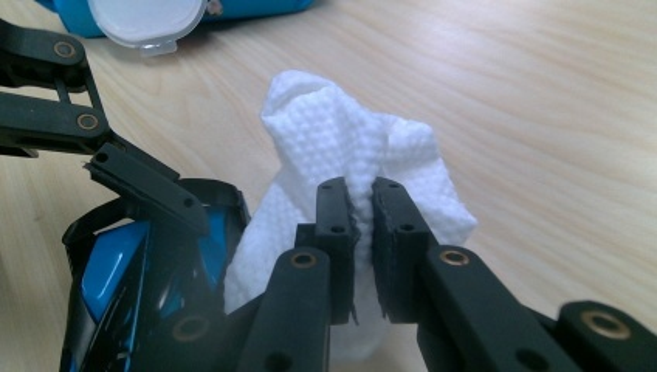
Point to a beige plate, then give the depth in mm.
I can't answer that: there isn't a beige plate in the photo.
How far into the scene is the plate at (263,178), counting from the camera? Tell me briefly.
I can't find the plate in this picture.
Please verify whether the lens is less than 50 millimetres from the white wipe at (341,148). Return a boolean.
False
